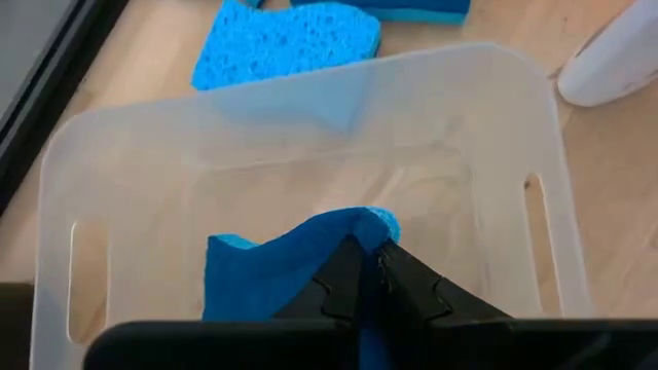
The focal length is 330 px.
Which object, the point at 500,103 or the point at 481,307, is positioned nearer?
the point at 481,307

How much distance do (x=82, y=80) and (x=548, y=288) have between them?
1.122 ft

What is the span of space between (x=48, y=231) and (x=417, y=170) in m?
0.268

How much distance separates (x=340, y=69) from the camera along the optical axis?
7.56 inches

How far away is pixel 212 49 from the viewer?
0.213 meters

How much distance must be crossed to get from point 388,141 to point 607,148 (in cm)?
11.2

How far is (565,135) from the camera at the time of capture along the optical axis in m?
0.174

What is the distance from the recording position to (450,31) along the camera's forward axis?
7.67 inches

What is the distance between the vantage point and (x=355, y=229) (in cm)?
11.0

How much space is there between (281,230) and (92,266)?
0.143 m

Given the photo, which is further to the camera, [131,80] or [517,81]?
[131,80]

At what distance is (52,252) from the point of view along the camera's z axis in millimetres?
241

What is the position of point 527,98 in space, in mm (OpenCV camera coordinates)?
(107, -49, 181)

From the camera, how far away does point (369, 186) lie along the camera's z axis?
19.6 cm

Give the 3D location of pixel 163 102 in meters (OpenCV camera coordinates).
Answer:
(-0.120, -0.061, 0.236)

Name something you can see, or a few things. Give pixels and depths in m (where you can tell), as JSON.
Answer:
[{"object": "small blue sponge", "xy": [279, 278], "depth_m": 0.123}, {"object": "clear plastic bin", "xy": [494, 135]}]

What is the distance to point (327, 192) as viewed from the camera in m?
0.201

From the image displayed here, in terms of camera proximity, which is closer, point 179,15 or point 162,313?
point 162,313
